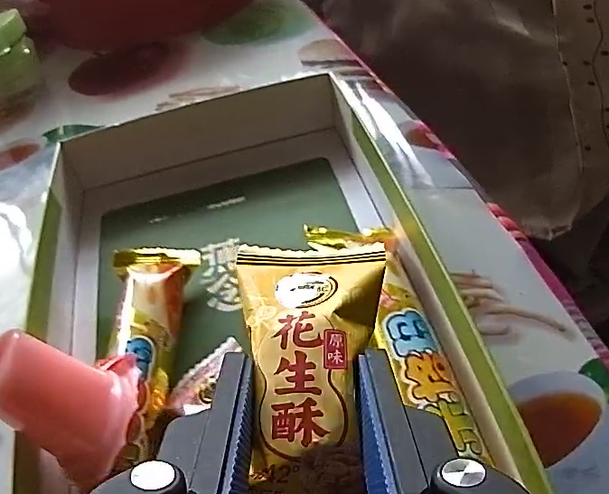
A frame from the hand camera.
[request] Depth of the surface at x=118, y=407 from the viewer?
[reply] 0.155 m.
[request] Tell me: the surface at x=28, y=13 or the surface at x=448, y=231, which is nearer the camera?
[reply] The surface at x=448, y=231.
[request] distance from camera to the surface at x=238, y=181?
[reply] 0.279 m.
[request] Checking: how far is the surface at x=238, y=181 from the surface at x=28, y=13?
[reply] 0.310 m.
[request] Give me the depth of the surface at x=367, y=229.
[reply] 0.242 m.
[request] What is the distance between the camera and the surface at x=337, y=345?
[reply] 0.122 m.
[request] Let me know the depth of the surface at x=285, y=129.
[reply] 0.291 m.
